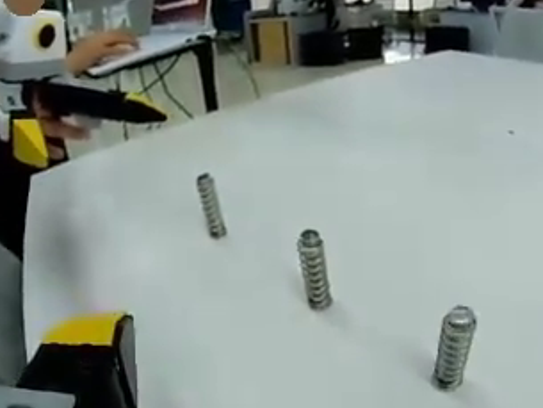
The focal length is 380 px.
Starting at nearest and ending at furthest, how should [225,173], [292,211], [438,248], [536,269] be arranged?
[536,269] < [438,248] < [292,211] < [225,173]

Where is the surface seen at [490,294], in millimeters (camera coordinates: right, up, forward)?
(140, -64, 213)

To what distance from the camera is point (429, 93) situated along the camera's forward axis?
646 millimetres

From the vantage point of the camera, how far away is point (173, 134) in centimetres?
63.6

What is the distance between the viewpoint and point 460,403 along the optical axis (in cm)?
15.6

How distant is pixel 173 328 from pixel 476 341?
193 millimetres

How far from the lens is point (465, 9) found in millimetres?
3986

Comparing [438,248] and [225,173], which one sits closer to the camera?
[438,248]

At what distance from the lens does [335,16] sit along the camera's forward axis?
498.7 centimetres

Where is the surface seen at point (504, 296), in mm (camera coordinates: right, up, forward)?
(149, -66, 208)

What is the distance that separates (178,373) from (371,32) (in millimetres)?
5686

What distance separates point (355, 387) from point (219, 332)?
0.313 ft

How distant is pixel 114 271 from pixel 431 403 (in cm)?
26.8

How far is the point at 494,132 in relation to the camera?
439mm

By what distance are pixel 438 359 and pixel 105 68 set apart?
2.123ft

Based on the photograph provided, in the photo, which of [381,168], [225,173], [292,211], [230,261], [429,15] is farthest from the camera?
[429,15]

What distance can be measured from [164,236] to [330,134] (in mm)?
282

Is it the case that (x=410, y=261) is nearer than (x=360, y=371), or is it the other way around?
(x=360, y=371)

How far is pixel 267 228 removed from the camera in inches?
13.24

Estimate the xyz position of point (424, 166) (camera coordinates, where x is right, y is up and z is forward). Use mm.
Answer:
(168, 40, 389)

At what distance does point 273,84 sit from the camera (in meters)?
4.408

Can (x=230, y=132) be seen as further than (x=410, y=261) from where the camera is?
Yes

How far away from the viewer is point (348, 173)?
407mm
